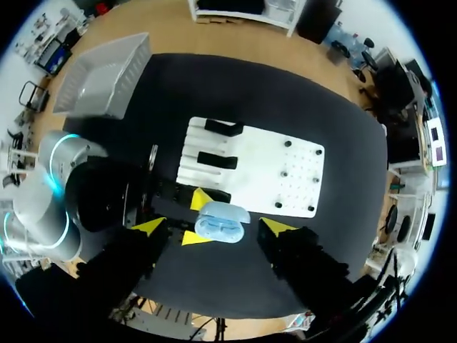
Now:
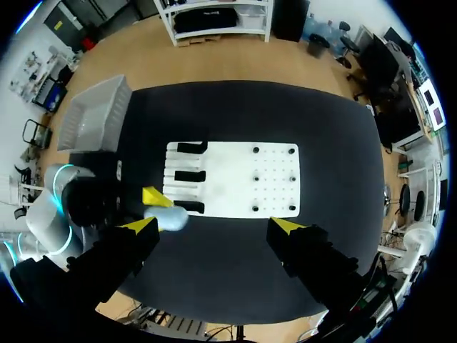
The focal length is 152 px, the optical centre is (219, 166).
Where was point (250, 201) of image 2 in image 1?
[275, 196]
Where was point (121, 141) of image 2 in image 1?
[130, 109]
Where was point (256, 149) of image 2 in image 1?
[288, 143]
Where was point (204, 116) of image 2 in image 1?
[236, 96]
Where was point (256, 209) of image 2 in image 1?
[280, 205]
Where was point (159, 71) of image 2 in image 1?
[173, 44]
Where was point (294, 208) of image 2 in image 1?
[313, 209]
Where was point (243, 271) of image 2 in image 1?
[252, 267]
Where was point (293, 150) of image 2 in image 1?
[320, 151]
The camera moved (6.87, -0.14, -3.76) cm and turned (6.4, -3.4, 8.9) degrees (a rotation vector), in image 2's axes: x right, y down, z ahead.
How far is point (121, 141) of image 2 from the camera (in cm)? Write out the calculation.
Same point in image 1: (130, 109)
Lens distortion: too large to triangulate
Depth ≈ 36.1 cm
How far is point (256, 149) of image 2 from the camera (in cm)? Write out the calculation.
Same point in image 1: (288, 143)
Lens distortion: too large to triangulate
Depth ≈ 30.4 cm
